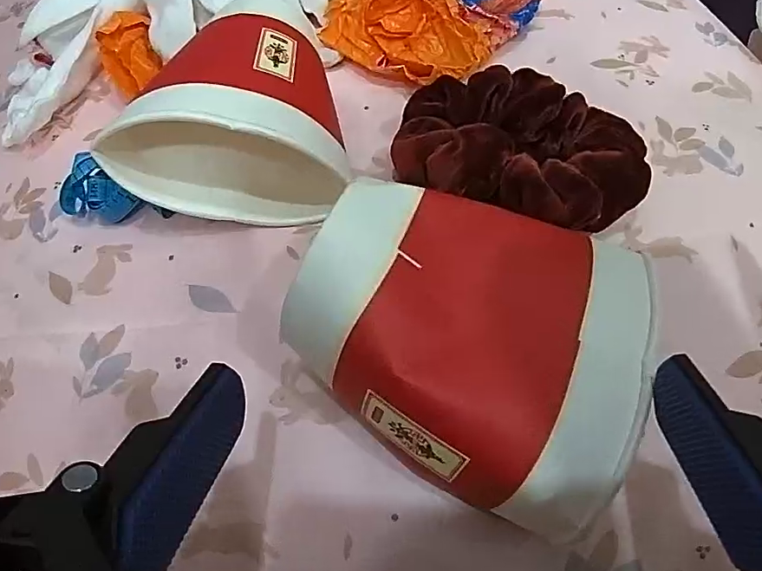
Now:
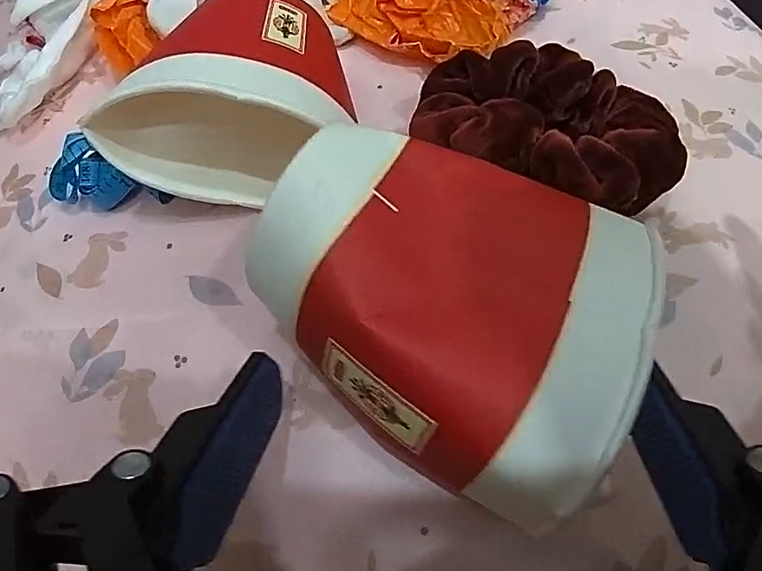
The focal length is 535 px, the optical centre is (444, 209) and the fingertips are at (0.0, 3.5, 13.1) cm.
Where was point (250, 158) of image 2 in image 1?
[244, 178]
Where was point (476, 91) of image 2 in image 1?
[452, 115]
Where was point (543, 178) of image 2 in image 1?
[514, 203]
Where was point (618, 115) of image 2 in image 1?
[586, 137]
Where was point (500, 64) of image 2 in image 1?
[476, 90]
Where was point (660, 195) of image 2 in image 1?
[622, 213]
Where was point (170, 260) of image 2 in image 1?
[172, 270]
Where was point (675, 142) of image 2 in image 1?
[640, 163]
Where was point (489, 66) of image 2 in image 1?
[466, 91]
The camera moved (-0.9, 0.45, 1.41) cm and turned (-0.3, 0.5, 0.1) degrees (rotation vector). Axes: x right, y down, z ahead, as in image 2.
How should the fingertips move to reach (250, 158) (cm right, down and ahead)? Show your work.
Same point in image 1: (244, 178)
Lens distortion: too large to triangulate
Estimated depth ≈ 15.9 cm
Right of the camera ≈ -6.1 cm
Down from the camera ≈ -1.6 cm
From the fingertips = (right, down, depth) − fingertips = (-6.1, -1.6, 15.9) − (0.0, 3.5, 13.1) = (-6.1, -5.1, 2.8) cm
Between the fingers? no
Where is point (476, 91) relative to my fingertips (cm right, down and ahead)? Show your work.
Same point in image 1: (452, 115)
Lens distortion: small
With the camera's turn undone = (452, 115) rotated by (0.3, -0.5, -0.1) degrees = (447, 112)
Shift in x = 447 − 476 = -29 px
Pixels from centre = 447 − 444 = 3 px
Depth = (focal length × move right − pixels from centre × move ahead) ÷ shift = (535 × (-0.9) − 3 × 1.41) ÷ (-29) = (-481.5 − 4.23) ÷ (-29) = -485.73 ÷ (-29) = 16.7 cm
Right of the camera = (x − centre x) × depth ÷ focal length = (476 − 444) × 16.7 ÷ 535 = 1.0 cm
Down from the camera = (y − centre y) × depth ÷ focal length = (91 − 209) × 16.7 ÷ 535 = -3.7 cm
From the fingertips = (right, down, depth) − fingertips = (1.0, -3.7, 16.7) − (0.0, 3.5, 13.1) = (1.0, -7.2, 3.6) cm
Between the fingers? no
